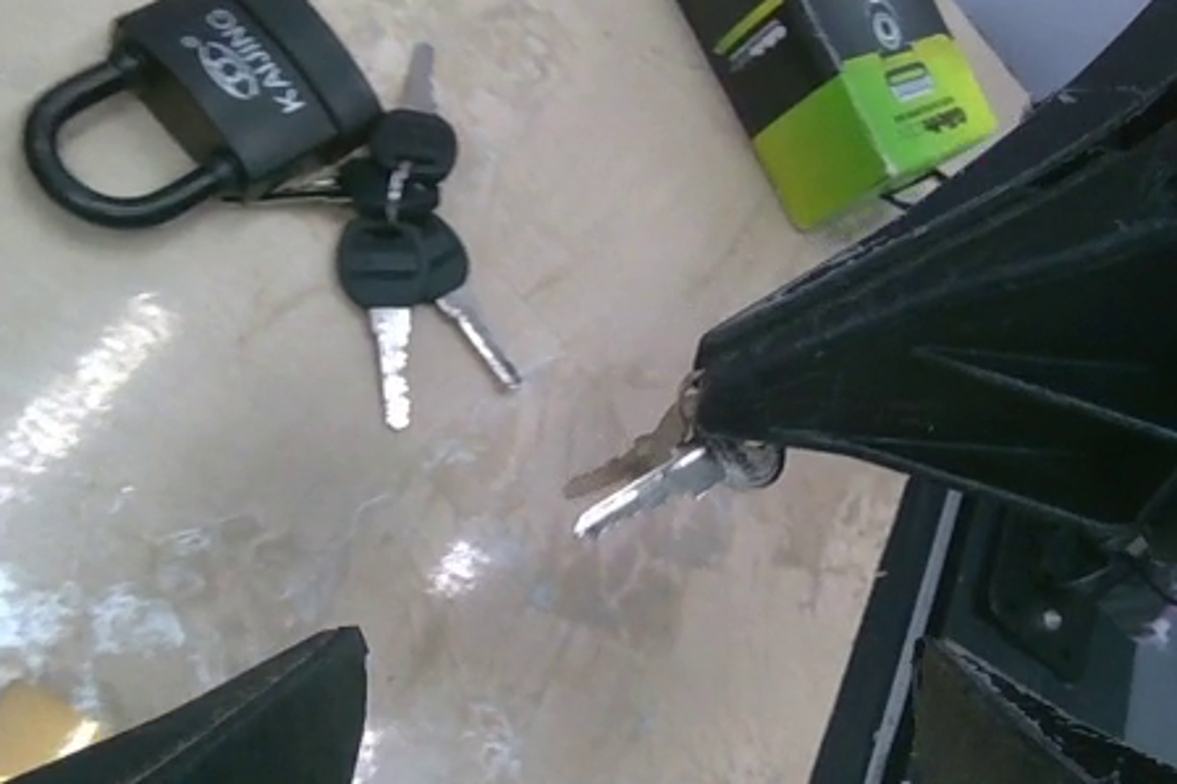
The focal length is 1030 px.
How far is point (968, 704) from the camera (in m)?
0.116
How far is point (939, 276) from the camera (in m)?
0.152
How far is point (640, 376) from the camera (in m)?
0.365
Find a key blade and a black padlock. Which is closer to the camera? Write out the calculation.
Key blade: at (688, 473), depth ≈ 18.0 cm
Black padlock: at (234, 61), depth ≈ 27.1 cm
Depths: 18.0 < 27.1
Answer: key blade
